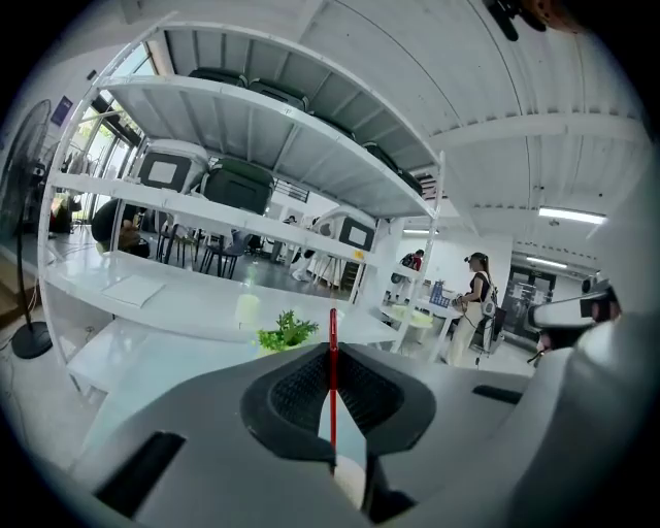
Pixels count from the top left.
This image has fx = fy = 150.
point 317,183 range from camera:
1.02 m
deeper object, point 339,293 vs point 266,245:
Point 266,245
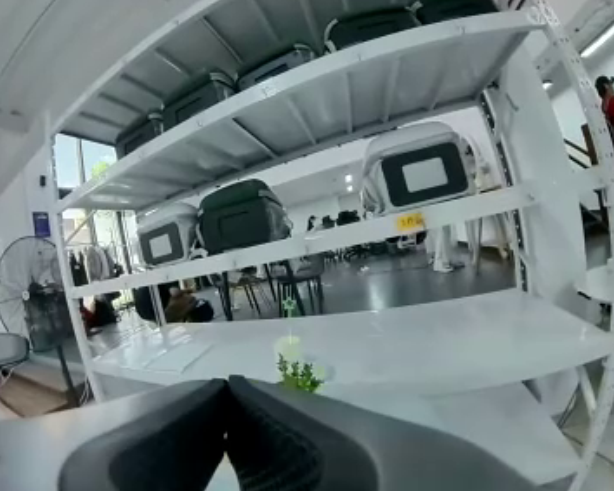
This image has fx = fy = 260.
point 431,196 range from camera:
0.77 m
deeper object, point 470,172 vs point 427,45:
Point 470,172
